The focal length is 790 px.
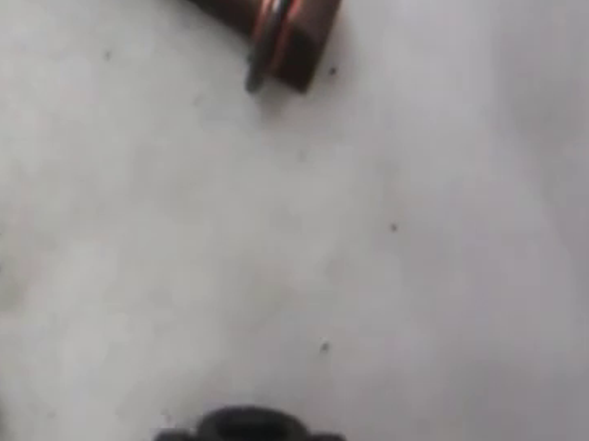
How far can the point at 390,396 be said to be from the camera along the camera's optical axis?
13.6 cm

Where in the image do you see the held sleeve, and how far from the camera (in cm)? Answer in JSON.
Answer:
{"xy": [252, 436], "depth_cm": 11.2}

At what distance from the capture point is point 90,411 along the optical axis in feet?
0.434

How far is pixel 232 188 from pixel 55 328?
3.7 cm

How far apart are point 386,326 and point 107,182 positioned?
0.170 ft

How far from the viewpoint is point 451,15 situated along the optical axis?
0.127 meters

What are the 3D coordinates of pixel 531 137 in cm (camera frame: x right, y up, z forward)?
(3.8, 1.3, 13.2)

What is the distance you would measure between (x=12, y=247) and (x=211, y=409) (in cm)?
4.2

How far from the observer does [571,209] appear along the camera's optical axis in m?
0.135

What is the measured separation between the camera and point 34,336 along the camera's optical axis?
0.427 ft

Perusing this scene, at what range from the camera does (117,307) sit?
13.0 centimetres

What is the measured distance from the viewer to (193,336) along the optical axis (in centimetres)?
13.2

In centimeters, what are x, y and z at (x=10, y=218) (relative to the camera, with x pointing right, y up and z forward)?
(-4.5, 0.0, 12.7)

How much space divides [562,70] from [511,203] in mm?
22

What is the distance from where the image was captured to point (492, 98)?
0.428 ft
